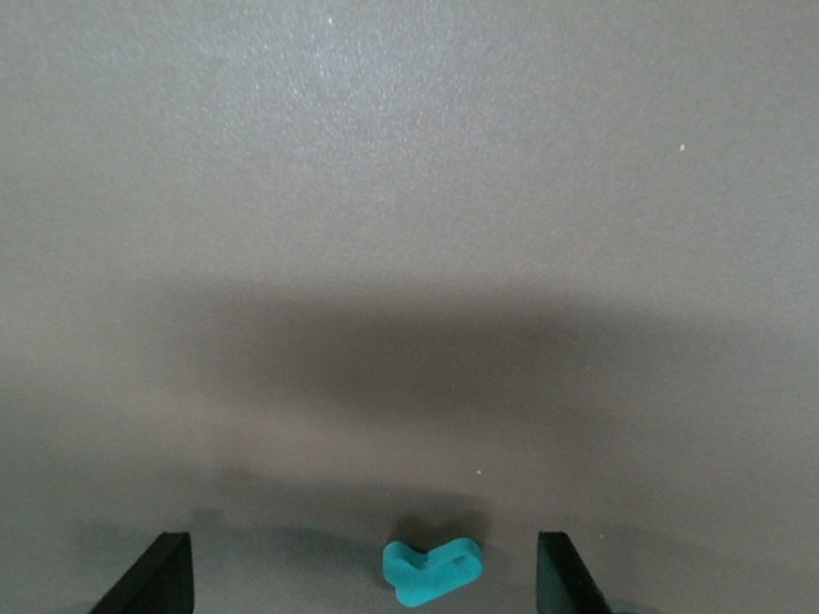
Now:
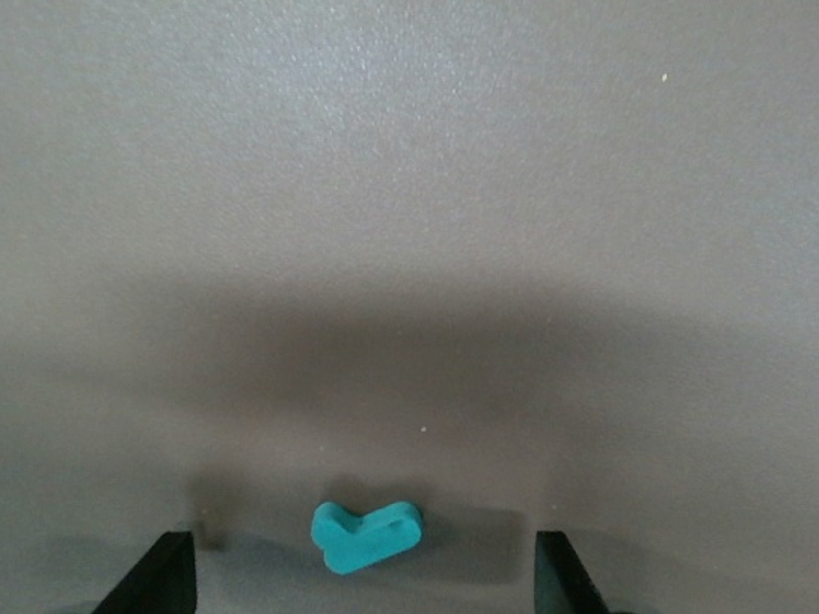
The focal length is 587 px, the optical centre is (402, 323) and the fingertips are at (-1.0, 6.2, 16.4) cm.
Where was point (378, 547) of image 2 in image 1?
[444, 580]
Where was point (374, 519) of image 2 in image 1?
[438, 555]
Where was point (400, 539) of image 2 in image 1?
[463, 572]
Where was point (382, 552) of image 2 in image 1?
[448, 585]
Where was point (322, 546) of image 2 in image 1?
[393, 583]
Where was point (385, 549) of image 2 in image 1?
[450, 582]
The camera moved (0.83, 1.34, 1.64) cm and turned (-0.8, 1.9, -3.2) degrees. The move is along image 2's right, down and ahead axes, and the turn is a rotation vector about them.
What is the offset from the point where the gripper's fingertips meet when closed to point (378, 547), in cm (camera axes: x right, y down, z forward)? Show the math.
Same point in image 1: (444, 580)
Lens distortion: small
With the camera's turn undone = (444, 580) rotated by (0.8, -1.9, 3.2) degrees = (410, 571)
Shift in x = 410 − 378 = 32 px
Pixels from centre = 410 − 402 = 8 px
Depth = (focal length × move right − pixels from centre × move ahead) / shift = (587 × 0.83 − 8 × 1.64) / 32 = (487.21 − 13.12) / 32 = 474.09 / 32 = 14.8 cm
Right of the camera = (x − centre x) × depth / focal length = (378 − 402) × 14.8 / 587 = -0.6 cm
Down from the camera = (y − centre y) × depth / focal length = (547 − 323) × 14.8 / 587 = 5.6 cm
Offset = (right, down, depth) − fingertips = (-0.6, 5.6, 14.8) − (-1.0, 6.2, 16.4) = (0.4, -0.6, -1.6) cm
Would closing now pinch that exact spot? yes
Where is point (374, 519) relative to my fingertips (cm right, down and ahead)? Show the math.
Same point in image 1: (438, 555)
Lens distortion: small
With the camera's turn undone = (438, 555) rotated by (0.8, -1.9, 3.2) degrees = (406, 546)
Shift in x = 406 − 374 = 32 px
Pixels from centre = 406 − 402 = 4 px
Depth = (focal length × move right − pixels from centre × move ahead) / shift = (587 × 0.83 − 4 × 1.64) / 32 = (487.21 − 6.56) / 32 = 480.65 / 32 = 15.0 cm
Right of the camera = (x − centre x) × depth / focal length = (374 − 402) × 15.0 / 587 = -0.7 cm
Down from the camera = (y − centre y) × depth / focal length = (519 − 323) × 15.0 / 587 = 5.0 cm
Offset = (right, down, depth) − fingertips = (-0.7, 5.0, 15.0) − (-1.0, 6.2, 16.4) = (0.3, -1.2, -1.4) cm
Would closing now pinch that exact spot? maybe
